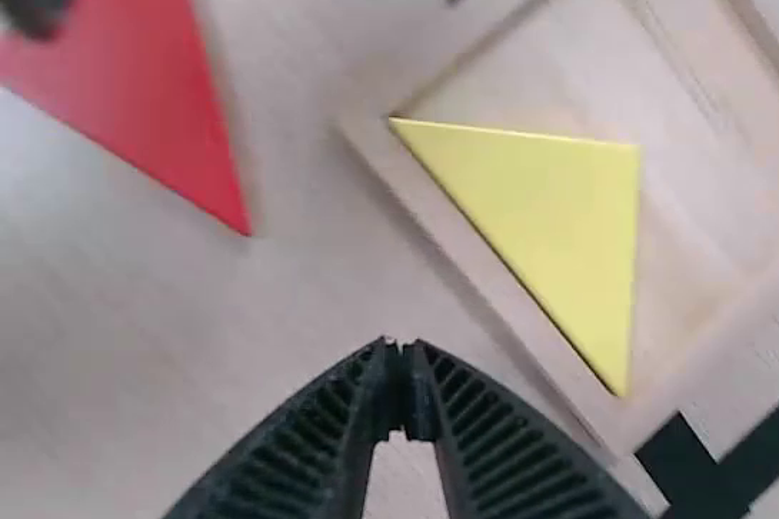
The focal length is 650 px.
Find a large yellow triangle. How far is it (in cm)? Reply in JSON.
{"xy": [551, 202], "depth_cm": 17.1}
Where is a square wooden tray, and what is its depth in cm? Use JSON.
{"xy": [668, 46], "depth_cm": 18.4}
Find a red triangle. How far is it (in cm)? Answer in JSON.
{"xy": [122, 75], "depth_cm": 15.8}
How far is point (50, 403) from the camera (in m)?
0.160
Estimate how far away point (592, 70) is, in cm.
18.1
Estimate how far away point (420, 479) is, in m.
0.179
